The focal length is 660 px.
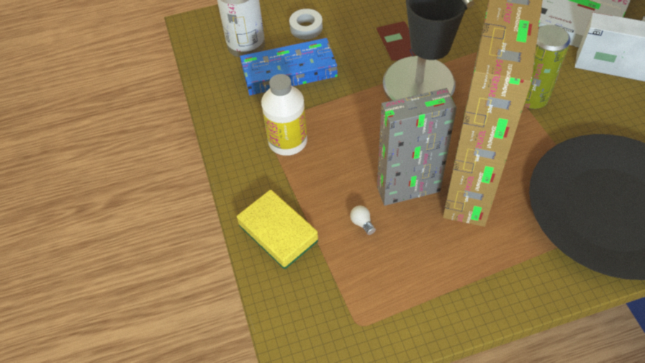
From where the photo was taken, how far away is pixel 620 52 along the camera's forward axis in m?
1.049

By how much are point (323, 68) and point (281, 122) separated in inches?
6.94

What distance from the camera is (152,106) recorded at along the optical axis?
7.529 ft

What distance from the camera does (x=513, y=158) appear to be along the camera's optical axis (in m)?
1.000

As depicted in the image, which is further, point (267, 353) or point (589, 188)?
point (589, 188)

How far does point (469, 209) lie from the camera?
35.83 inches

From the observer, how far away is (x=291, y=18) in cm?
116.7

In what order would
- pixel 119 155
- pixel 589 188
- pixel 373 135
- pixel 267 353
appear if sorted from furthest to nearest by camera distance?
1. pixel 119 155
2. pixel 373 135
3. pixel 589 188
4. pixel 267 353

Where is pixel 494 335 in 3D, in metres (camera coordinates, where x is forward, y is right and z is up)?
(0.846, 0.219, -0.197)

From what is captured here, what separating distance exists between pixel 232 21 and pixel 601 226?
25.28 inches

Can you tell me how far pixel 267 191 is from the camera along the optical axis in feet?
3.117

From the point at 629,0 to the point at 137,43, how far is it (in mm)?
1814

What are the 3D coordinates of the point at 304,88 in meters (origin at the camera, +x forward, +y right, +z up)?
(1.098, -0.030, 0.153)

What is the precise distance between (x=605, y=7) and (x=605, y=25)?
5.23 inches

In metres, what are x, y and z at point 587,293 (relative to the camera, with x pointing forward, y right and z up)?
(0.874, 0.349, -0.147)

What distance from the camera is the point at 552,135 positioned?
1024mm

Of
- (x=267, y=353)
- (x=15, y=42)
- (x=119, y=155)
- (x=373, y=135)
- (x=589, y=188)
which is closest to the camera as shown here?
(x=267, y=353)

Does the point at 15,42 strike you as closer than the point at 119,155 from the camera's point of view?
No

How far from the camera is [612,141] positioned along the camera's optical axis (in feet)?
3.238

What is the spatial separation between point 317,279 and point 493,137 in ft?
0.993

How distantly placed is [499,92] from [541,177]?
0.287 m

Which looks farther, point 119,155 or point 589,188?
point 119,155

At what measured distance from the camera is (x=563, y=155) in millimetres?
979
